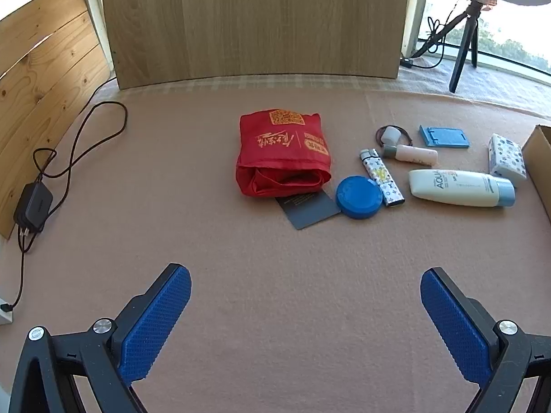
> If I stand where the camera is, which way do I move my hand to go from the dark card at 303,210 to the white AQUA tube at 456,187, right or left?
right
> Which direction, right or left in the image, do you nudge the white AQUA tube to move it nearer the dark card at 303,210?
left
